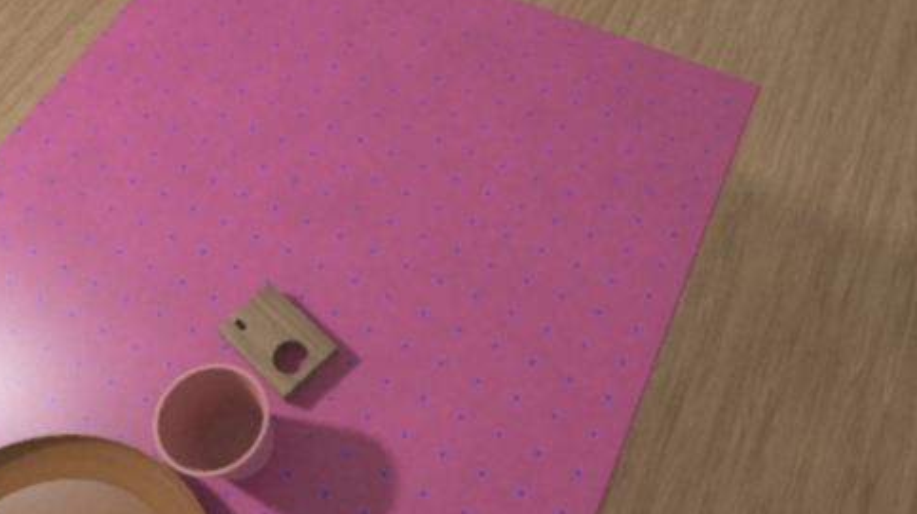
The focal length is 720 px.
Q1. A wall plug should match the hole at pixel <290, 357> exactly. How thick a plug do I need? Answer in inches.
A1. 1.1

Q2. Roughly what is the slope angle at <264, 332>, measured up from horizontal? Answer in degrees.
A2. 0

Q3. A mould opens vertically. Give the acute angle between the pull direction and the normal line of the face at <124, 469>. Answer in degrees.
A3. 24

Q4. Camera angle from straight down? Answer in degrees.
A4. 27

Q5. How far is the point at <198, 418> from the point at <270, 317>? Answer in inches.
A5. 3.8

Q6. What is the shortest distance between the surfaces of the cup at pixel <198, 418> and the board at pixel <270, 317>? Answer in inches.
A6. 0.7

